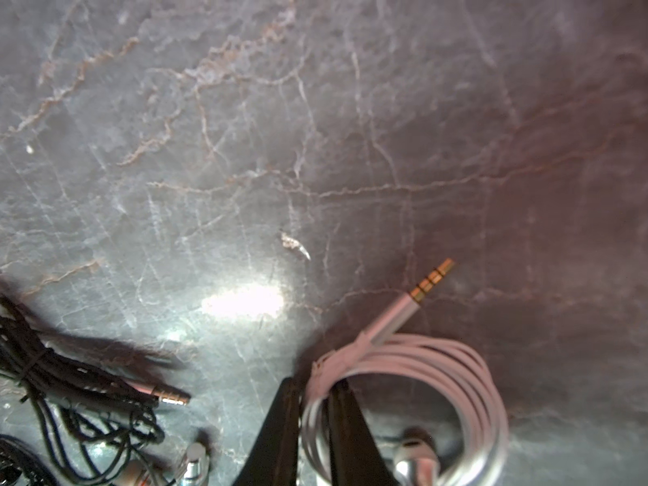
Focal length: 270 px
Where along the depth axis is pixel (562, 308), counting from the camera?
0.081 m
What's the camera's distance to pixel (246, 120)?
0.076 m
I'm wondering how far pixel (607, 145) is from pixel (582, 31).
0.025 m
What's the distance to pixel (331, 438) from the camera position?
0.075 m
